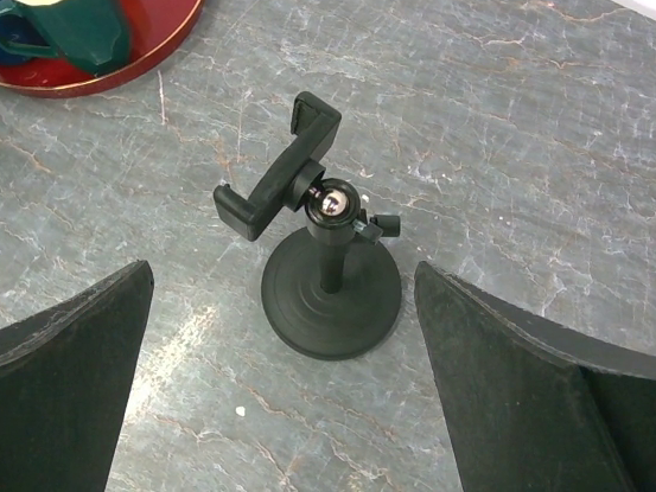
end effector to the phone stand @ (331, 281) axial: 9.6cm
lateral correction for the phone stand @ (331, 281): 3.4cm to the right
